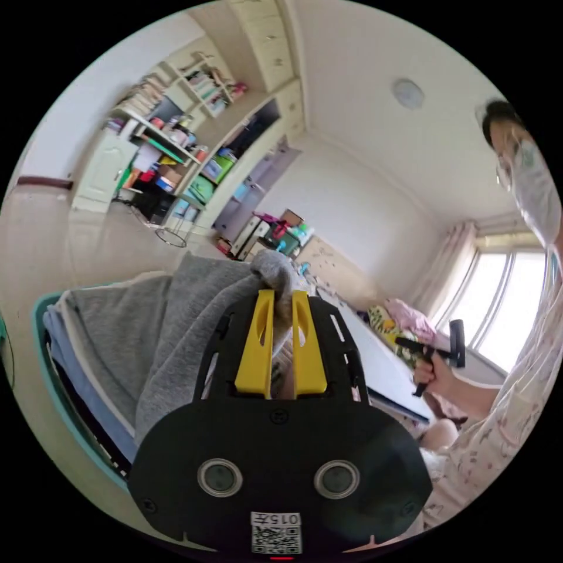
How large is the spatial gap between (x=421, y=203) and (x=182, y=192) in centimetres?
415.2

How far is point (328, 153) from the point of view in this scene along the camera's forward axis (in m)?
2.553

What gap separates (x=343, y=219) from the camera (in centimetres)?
269.5

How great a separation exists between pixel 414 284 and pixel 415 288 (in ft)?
0.515

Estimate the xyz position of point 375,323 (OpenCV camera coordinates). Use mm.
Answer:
(1328, 514, 2139)

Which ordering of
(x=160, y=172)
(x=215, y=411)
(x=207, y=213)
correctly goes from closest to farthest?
(x=215, y=411) < (x=160, y=172) < (x=207, y=213)

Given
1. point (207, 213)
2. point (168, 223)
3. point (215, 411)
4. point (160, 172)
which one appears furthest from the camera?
point (207, 213)

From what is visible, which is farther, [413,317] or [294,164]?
[294,164]

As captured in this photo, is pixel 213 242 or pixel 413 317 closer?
pixel 413 317

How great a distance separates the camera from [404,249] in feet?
8.329

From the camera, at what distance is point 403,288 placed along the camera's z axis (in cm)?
259.9

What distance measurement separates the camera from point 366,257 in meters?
2.705

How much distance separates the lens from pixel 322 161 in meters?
2.595

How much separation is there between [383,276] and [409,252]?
0.725 meters

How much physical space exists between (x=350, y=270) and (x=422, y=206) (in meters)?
2.125

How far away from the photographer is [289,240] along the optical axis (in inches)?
101.41

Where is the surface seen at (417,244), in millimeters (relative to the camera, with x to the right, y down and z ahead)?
(2566, -828, 2477)

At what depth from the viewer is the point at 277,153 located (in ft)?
8.707

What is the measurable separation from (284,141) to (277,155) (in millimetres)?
328

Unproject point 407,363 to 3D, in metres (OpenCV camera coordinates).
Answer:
(1.509, 0.919, 1.532)

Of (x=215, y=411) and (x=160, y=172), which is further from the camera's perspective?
(x=160, y=172)

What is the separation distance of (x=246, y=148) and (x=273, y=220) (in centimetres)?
128.9

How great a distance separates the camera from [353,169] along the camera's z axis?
252.7 cm
